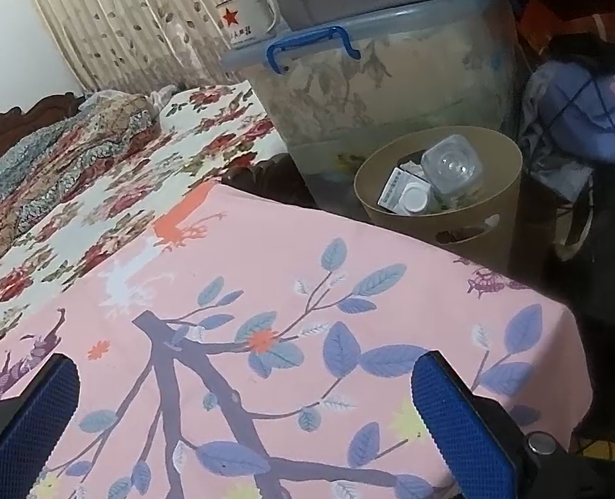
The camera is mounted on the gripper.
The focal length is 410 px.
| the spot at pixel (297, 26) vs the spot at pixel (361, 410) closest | spot at pixel (361, 410) |
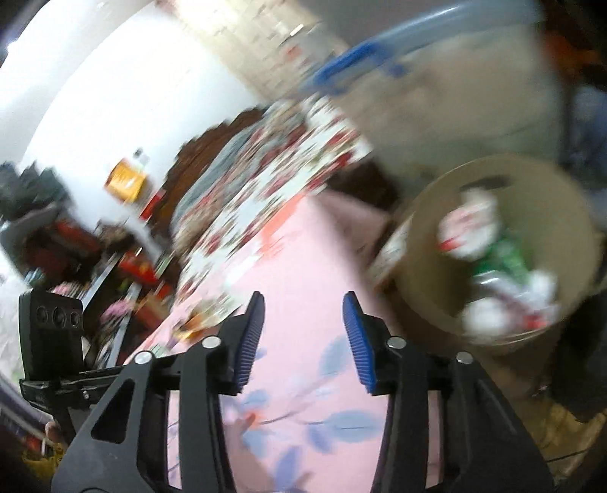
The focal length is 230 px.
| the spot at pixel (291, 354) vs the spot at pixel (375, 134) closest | spot at pixel (291, 354) |
